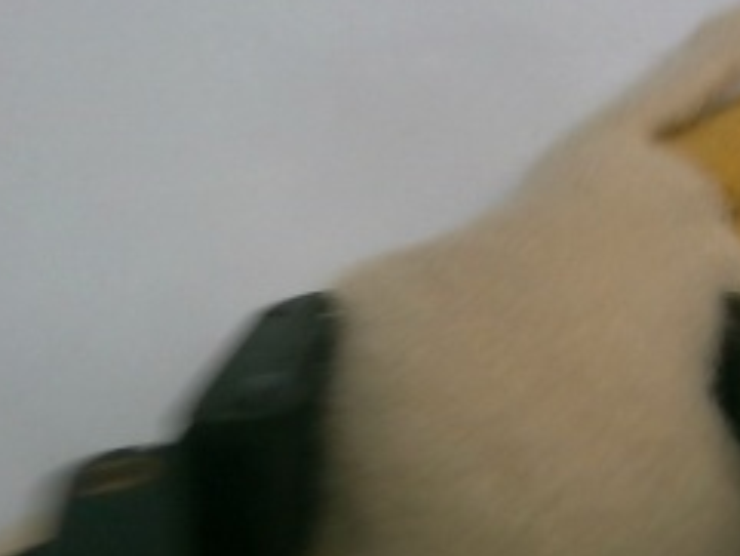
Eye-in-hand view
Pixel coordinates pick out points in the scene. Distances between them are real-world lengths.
I'm wondering how far the spot at (584, 474) is from the spot at (673, 542). Estimated: 1.3 cm.
I'm wondering how far the spot at (151, 78) is from the spot at (268, 453). Estimated: 11.0 cm.
I'm wondering how far the spot at (514, 379) is from the spot at (667, 499). Estimated: 2.4 cm.
Range to the spot at (185, 256)? It's about 13.2 cm away.
Going by depth from the camera, is the spot at (151, 78) the nearer one relative to the spot at (514, 379)? True or false? false
The spot at (584, 474) — depth? 7.9 cm.
